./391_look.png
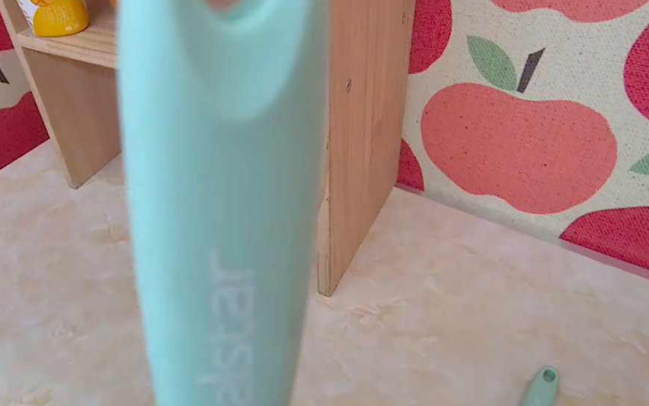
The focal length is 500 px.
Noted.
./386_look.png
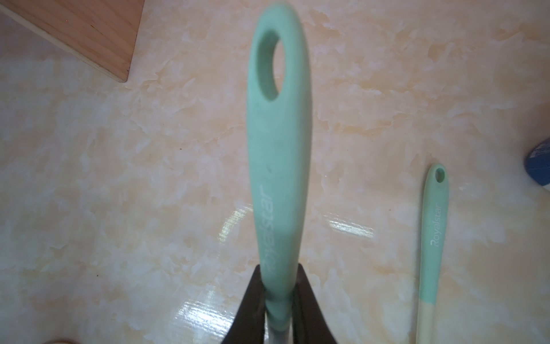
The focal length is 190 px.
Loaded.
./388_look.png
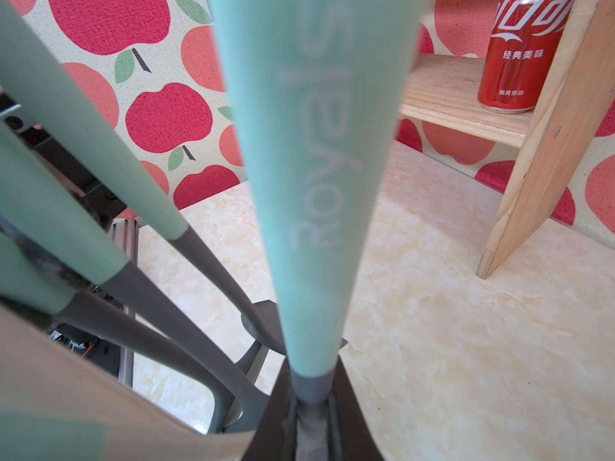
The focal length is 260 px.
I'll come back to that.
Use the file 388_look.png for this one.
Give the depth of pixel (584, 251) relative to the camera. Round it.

Approximately 0.39 metres

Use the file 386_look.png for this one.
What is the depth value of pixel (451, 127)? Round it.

Approximately 0.19 metres

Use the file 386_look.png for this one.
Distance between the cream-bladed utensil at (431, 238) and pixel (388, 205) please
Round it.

Approximately 0.04 metres

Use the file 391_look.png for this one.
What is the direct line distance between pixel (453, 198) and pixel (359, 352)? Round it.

Approximately 0.25 metres

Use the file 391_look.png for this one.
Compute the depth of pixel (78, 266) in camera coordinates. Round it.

Approximately 0.54 metres

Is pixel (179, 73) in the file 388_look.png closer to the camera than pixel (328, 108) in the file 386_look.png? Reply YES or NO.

NO

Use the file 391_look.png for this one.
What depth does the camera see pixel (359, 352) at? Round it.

Approximately 0.48 metres

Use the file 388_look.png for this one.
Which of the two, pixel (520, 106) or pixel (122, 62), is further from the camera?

Pixel (122, 62)

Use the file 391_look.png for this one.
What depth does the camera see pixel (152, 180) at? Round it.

Approximately 0.05 metres

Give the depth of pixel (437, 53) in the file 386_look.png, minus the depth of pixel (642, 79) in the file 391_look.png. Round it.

-0.29 metres

